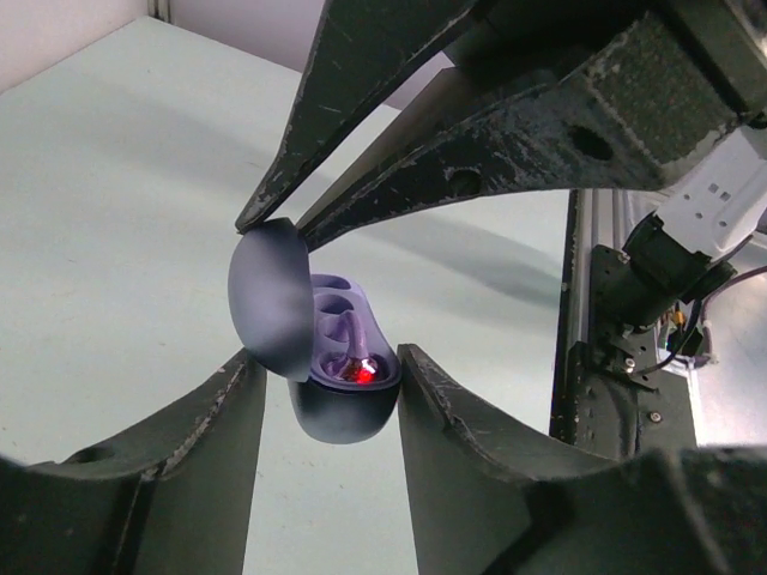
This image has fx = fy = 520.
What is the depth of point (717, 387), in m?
0.537
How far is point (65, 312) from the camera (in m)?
0.447
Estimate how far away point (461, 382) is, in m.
0.482
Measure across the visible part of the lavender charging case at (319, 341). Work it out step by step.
Real span ≈ 6.4 cm
Opposite edges: (244, 235), (381, 428)
Span in the image = sqrt((381 - 244)^2 + (428 - 235)^2) = 237 px
